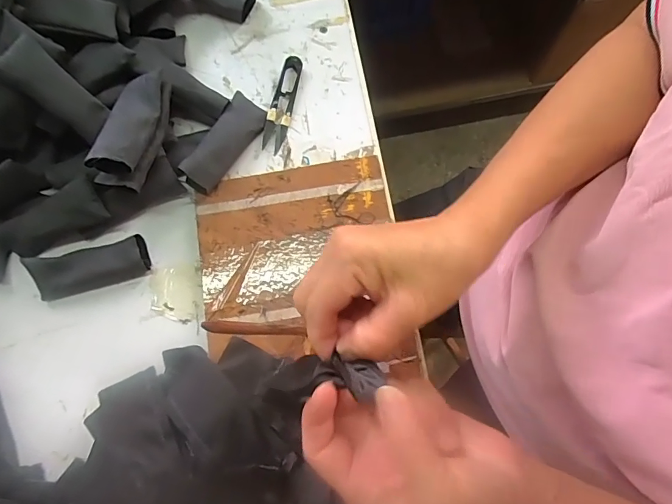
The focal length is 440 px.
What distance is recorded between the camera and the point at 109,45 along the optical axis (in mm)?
394

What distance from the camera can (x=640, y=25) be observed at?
27.5 centimetres

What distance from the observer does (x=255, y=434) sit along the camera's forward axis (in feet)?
1.099

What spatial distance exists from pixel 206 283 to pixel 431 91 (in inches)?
33.17

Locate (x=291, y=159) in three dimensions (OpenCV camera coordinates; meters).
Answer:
(-0.044, -0.091, 0.429)

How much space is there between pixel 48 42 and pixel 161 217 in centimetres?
16.6

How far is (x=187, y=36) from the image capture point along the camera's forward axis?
463mm

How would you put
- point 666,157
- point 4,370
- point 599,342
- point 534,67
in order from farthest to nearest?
point 534,67
point 4,370
point 599,342
point 666,157

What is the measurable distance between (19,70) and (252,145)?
192 mm

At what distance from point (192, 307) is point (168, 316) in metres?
0.023

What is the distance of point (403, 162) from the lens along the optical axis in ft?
3.930

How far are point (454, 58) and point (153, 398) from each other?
91.8cm

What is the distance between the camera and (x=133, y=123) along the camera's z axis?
0.371m

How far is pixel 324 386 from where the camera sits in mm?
226

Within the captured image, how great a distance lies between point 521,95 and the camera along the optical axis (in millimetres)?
1092

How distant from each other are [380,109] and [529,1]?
0.385m

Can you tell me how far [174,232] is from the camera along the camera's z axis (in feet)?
1.378

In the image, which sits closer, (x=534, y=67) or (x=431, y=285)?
(x=431, y=285)

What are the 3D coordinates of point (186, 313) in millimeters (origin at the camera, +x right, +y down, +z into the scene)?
(-137, 56, 402)

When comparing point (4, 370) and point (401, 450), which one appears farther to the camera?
point (4, 370)

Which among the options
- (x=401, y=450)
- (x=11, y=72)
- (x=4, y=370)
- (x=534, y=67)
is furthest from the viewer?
(x=534, y=67)

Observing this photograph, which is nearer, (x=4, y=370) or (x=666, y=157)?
(x=666, y=157)

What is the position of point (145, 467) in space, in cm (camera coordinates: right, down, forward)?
(-15.0, 16.9, 34.4)
